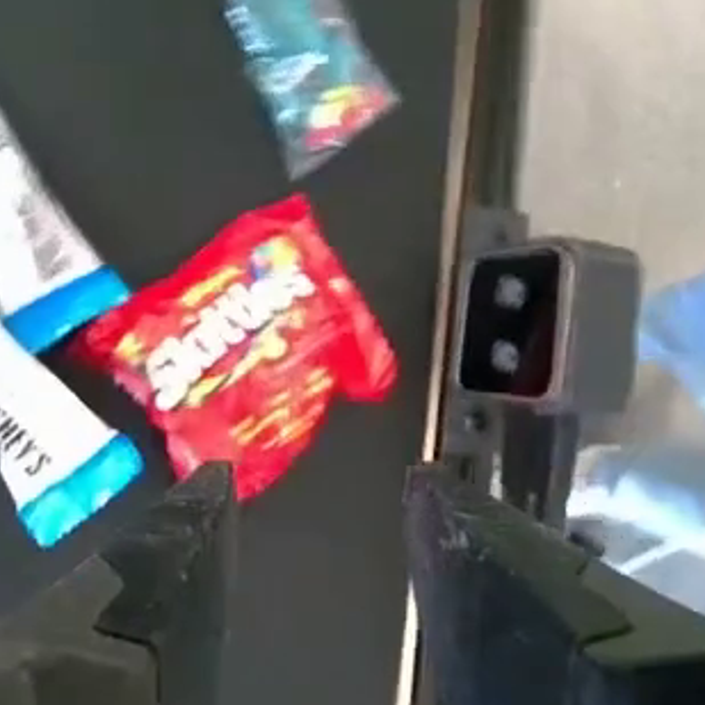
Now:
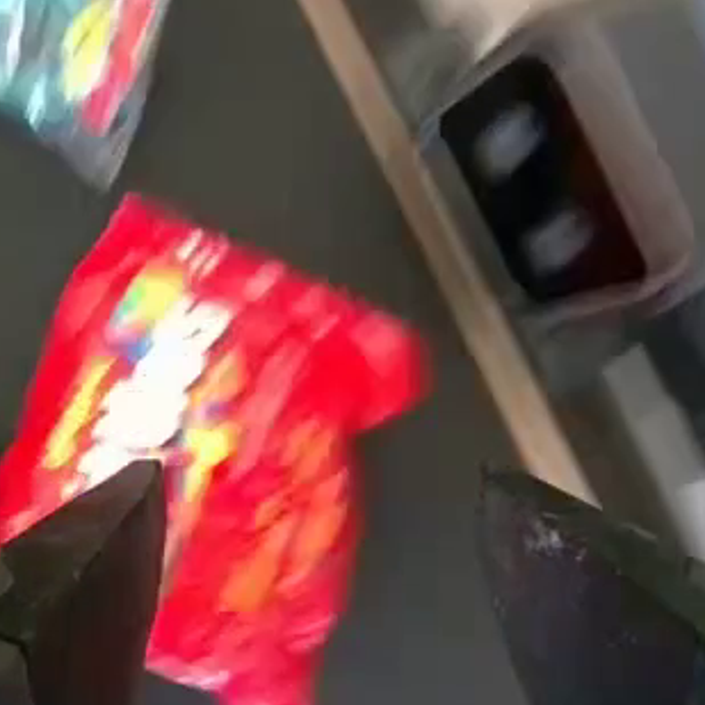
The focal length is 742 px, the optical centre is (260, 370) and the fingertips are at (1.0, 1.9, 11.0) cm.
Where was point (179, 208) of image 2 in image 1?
[318, 219]
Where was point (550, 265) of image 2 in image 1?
[498, 368]
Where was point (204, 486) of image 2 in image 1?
[258, 363]
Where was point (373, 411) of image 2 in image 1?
[354, 387]
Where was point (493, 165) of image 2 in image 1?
[497, 300]
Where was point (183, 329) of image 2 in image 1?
[288, 280]
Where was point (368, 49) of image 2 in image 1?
[468, 200]
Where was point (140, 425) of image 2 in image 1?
[241, 312]
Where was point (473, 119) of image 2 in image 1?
[498, 270]
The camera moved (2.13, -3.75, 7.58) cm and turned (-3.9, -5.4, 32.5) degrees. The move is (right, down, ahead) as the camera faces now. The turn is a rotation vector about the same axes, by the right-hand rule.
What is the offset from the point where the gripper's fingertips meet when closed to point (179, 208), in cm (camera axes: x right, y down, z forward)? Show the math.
Match in image 1: (318, 219)
Lens distortion: small
Without the rotation = (318, 219) rotated by (3.9, 5.4, -32.5) degrees = (280, 140)
Parallax in x = 280 - 179 = 101 px
Pixels from centre = 280 - 260 = 20 px
Depth = (focal length · move right - pixels from centre · move ahead) / parallax = (742 · 2.13 - 20 · 7.58) / 101 = (1580.46 - 151.6) / 101 = 1428.86 / 101 = 14.1 cm
Right of the camera = (x - centre x) · depth / focal length = (179 - 260) · 14.1 / 742 = -1.5 cm
Down from the camera = (y - centre y) · depth / focal length = (208 - 370) · 14.1 / 742 = -3.1 cm
Offset = (right, down, depth) - fingertips = (-1.5, -3.1, 14.1) - (1.0, 1.9, 11.0) = (-2.5, -5.0, 3.1) cm
If I closed now, would that point be between the fingertips? no
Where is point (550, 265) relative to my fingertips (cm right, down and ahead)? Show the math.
Match in image 1: (498, 368)
Lens distortion: small
Without the rotation = (498, 368) rotated by (3.9, 5.4, -32.5) degrees = (522, 166)
Parallax in y = 166 - 265 = -99 px
Pixels from centre = 166 - 370 = -204 px
Depth = (focal length · move down - pixels from centre · move ahead) / parallax = (742 · (-3.75) - (-204) · 7.58) / (-99) = (-2782.5 - (-1546.32)) / (-99) = -1236.18 / (-99) = 12.5 cm
Right of the camera = (x - centre x) · depth / focal length = (550 - 260) · 12.5 / 742 = 4.9 cm
Down from the camera = (y - centre y) · depth / focal length = (265 - 370) · 12.5 / 742 = -1.8 cm
Offset = (right, down, depth) - fingertips = (4.9, -1.8, 12.5) - (1.0, 1.9, 11.0) = (3.9, -3.7, 1.5) cm
If I closed now, would that point be between the fingertips? no
